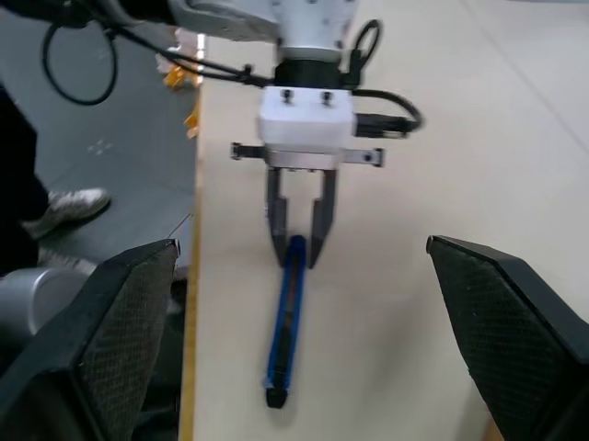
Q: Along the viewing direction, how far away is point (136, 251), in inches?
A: About 3.3 inches
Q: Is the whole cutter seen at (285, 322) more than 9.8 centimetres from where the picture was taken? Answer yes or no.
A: Yes
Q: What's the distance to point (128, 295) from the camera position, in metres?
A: About 0.070 metres
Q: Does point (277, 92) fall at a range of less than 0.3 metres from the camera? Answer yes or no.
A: Yes
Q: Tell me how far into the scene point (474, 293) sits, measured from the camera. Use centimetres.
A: About 7.9 centimetres
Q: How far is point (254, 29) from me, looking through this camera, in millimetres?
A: About 239 millimetres
